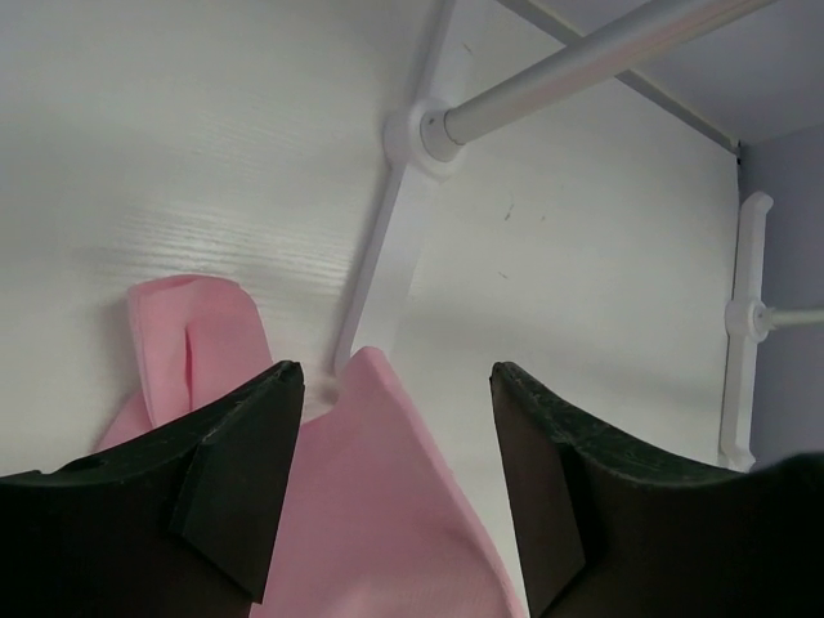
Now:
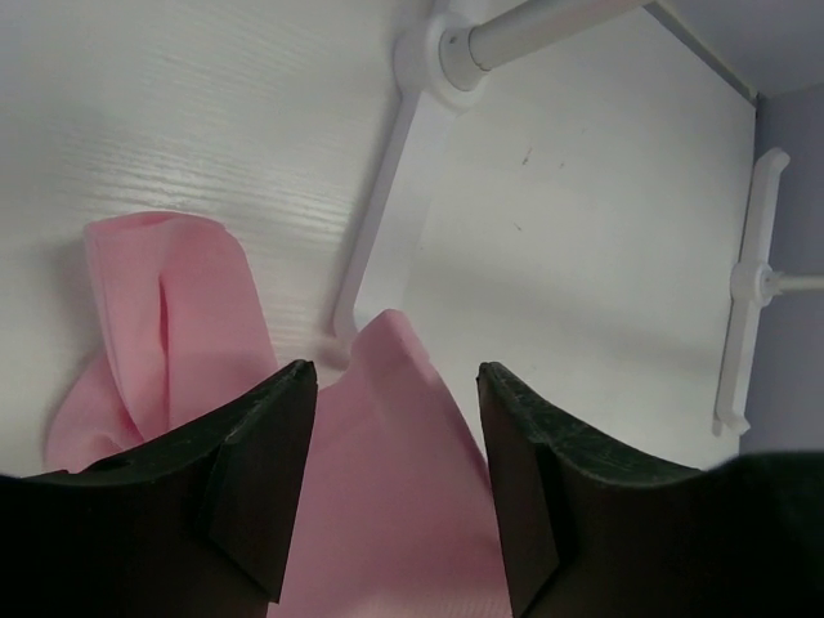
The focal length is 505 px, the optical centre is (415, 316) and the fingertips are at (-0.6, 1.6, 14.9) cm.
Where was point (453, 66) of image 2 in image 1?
[433, 142]
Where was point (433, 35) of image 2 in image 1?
[414, 118]
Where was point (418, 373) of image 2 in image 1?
[394, 400]
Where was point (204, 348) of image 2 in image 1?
[221, 385]
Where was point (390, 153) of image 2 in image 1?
[381, 217]
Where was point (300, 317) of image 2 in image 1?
[305, 360]
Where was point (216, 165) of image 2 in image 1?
[234, 234]
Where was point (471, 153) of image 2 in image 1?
[456, 213]
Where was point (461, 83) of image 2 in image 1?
[441, 155]
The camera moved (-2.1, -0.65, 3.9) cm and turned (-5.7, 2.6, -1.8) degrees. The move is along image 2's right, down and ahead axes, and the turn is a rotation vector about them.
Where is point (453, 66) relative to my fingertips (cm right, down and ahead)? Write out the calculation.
In image 1: (433, 142)
Lens distortion: small
Corrected for the turn = (433, 142) rotated by (5.7, -2.6, 1.8) degrees = (417, 84)
Parallax in x = 417 - 453 = -36 px
Pixels from centre = 417 - 415 = 2 px
Depth = (focal length * move right - pixels from centre * move ahead) / parallax = (505 * (-2.1) - 2 * 3.9) / (-36) = (-1060.5 - 7.8) / (-36) = -1068.3 / (-36) = 29.7 cm
Right of the camera = (x - centre x) * depth / focal length = (453 - 415) * 29.7 / 505 = 2.2 cm
Down from the camera = (y - centre y) * depth / focal length = (66 - 316) * 29.7 / 505 = -14.7 cm
From the fingertips = (right, down, depth) - fingertips = (2.2, -14.7, 29.7) - (-0.6, 1.6, 14.9) = (2.8, -16.3, 14.8) cm
If I closed now, would that point be between the fingertips? no
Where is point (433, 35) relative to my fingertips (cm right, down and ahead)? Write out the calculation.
In image 1: (414, 118)
Lens distortion: small
Corrected for the turn = (414, 118) rotated by (5.7, -2.6, 1.8) degrees = (398, 57)
Parallax in x = 398 - 433 = -35 px
Pixels from centre = 398 - 415 = -17 px
Depth = (focal length * move right - pixels from centre * move ahead) / parallax = (505 * (-2.1) - (-17) * 3.9) / (-35) = (-1060.5 - (-66.3)) / (-35) = -994.2 / (-35) = 28.4 cm
Right of the camera: about 1.0 cm
Down from the camera: about -16.0 cm
From the fingertips = (right, down, depth) - fingertips = (1.0, -16.0, 28.4) - (-0.6, 1.6, 14.9) = (1.6, -17.6, 13.5) cm
If I closed now, would that point be between the fingertips? no
